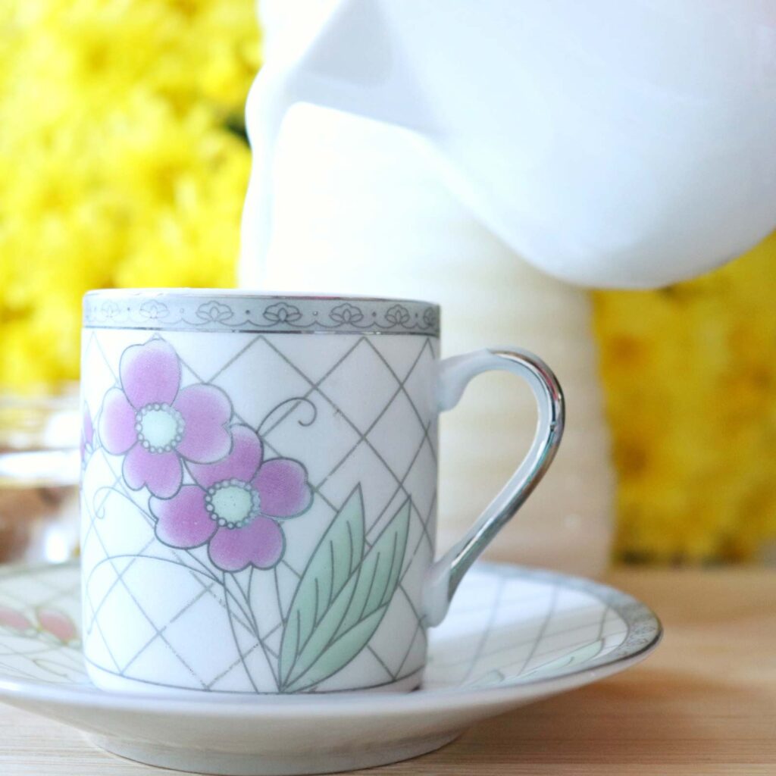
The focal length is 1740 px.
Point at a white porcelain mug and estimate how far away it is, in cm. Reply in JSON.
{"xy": [276, 487], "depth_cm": 25.8}
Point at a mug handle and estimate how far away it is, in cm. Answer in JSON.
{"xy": [521, 476], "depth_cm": 28.2}
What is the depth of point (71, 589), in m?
0.326
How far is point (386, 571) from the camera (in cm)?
27.0
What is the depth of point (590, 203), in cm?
30.0
